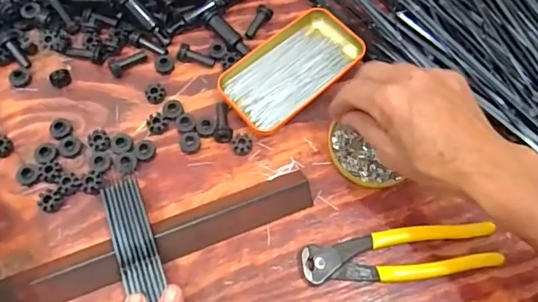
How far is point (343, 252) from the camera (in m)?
0.383
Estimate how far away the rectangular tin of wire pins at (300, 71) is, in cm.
47.7
